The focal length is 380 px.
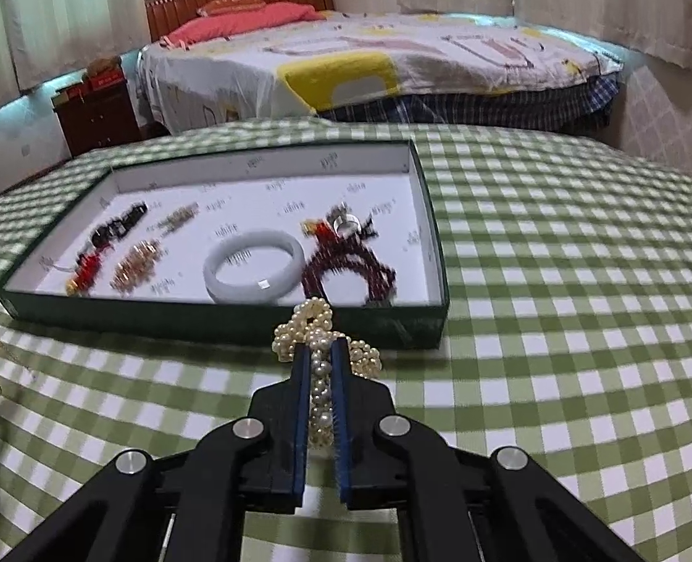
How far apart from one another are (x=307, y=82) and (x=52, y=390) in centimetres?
53.9

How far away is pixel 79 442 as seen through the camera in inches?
6.04

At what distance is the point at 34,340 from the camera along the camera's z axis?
0.684ft

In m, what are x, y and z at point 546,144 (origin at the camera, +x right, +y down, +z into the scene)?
(0.253, -0.165, 0.401)

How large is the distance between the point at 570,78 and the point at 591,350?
1142 mm

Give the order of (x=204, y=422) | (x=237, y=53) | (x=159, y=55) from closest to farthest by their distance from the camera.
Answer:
(x=204, y=422) → (x=237, y=53) → (x=159, y=55)

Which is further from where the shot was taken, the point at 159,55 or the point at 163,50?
the point at 163,50

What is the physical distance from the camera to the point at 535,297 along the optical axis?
8.59 inches

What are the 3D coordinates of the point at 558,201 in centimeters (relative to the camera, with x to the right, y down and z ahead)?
(19.6, -7.0, 30.1)

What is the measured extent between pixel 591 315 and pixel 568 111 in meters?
1.148

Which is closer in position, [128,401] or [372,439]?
[372,439]

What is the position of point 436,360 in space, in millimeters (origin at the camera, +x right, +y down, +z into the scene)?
(48, 42, 191)

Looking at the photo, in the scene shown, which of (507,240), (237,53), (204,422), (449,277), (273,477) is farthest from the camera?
(237,53)

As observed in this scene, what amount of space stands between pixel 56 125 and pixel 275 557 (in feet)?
8.804

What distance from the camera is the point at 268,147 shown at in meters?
0.342

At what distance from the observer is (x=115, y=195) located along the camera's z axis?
0.366 meters

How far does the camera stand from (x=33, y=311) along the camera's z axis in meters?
0.207

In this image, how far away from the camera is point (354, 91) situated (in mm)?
579

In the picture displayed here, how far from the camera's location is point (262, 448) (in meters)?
0.071

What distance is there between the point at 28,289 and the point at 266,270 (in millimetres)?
219

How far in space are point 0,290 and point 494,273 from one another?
359mm

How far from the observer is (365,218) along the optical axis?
0.292 m

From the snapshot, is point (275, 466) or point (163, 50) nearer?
point (275, 466)
